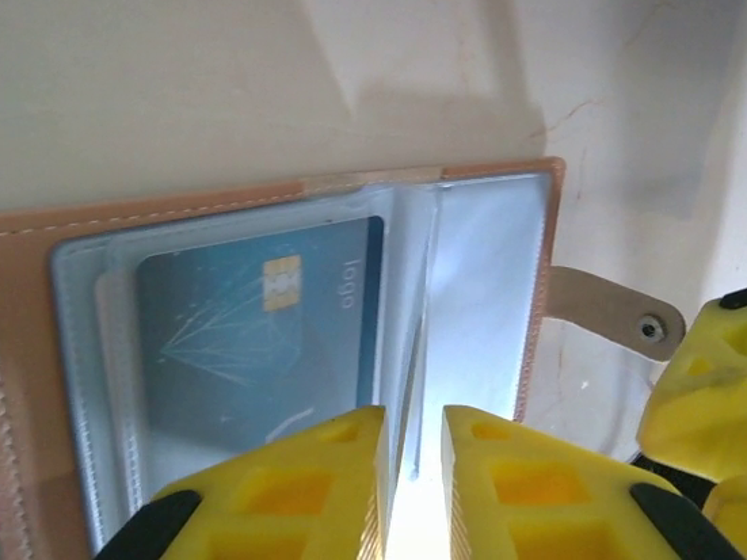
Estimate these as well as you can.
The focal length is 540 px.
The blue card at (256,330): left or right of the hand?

Left

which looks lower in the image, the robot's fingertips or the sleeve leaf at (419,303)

The robot's fingertips

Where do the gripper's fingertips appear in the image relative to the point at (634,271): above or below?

Below

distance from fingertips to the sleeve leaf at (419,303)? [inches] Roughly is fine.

2 in

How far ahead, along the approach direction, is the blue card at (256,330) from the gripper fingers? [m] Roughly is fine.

0.02 m

